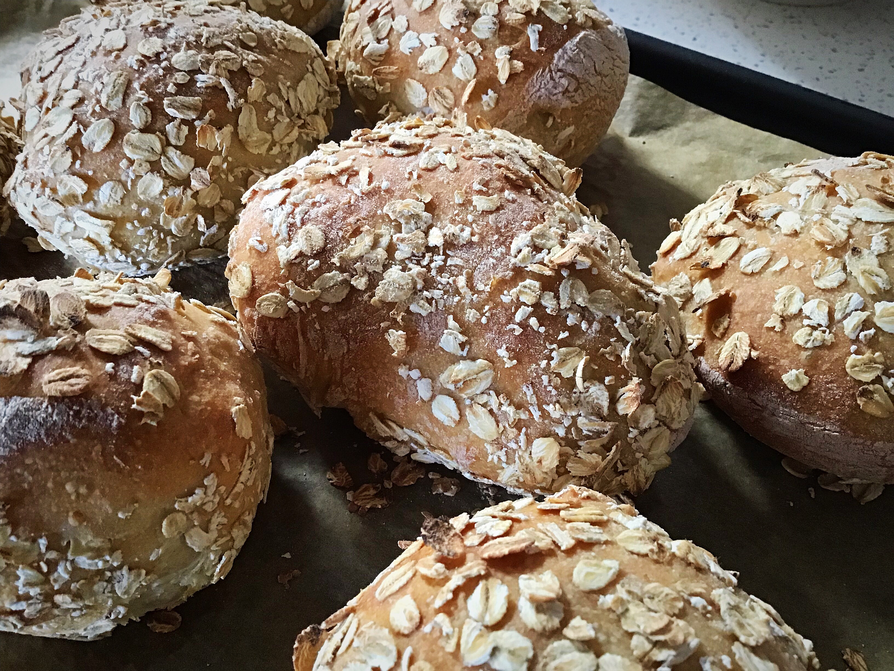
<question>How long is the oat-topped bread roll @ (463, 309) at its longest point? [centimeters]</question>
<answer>10.5</answer>
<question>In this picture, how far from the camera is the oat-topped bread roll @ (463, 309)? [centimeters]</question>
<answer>23.8</answer>
